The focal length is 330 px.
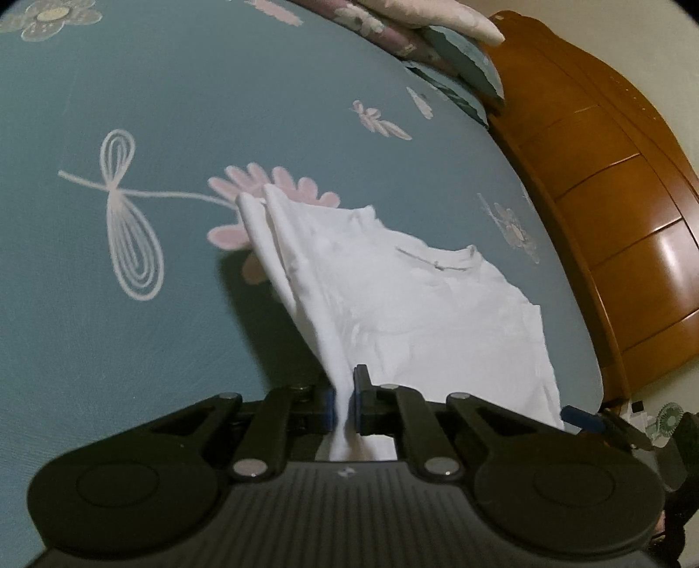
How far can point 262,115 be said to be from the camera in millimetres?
288

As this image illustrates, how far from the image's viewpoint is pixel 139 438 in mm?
63

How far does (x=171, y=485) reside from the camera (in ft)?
0.167

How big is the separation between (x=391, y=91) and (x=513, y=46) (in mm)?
1108

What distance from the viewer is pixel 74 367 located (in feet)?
0.378

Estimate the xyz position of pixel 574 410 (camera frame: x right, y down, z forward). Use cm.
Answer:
(24.4, 12.2, 26.2)

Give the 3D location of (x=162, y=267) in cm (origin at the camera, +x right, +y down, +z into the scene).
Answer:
(-10.5, -1.6, 16.7)

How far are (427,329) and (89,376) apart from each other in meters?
0.256

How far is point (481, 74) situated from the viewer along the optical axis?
880 millimetres

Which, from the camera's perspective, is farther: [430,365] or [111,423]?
[430,365]

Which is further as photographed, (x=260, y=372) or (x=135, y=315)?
(x=260, y=372)

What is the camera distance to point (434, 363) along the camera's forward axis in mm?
265

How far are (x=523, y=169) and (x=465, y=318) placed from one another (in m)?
0.915

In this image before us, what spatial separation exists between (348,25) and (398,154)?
2.175 feet

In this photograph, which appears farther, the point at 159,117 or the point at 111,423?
the point at 159,117

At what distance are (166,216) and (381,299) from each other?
0.173m

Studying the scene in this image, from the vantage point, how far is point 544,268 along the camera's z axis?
26.20 inches

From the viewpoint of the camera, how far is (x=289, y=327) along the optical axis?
0.204 m

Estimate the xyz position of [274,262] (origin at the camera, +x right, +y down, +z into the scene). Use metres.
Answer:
(-0.033, -0.016, 0.152)

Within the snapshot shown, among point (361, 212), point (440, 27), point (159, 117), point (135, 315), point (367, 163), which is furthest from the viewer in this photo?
point (440, 27)

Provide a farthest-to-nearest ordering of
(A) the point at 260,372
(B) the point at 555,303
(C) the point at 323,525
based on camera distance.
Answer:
(B) the point at 555,303 > (A) the point at 260,372 > (C) the point at 323,525

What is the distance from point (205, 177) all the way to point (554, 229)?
994mm

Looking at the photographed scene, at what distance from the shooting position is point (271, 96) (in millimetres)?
315
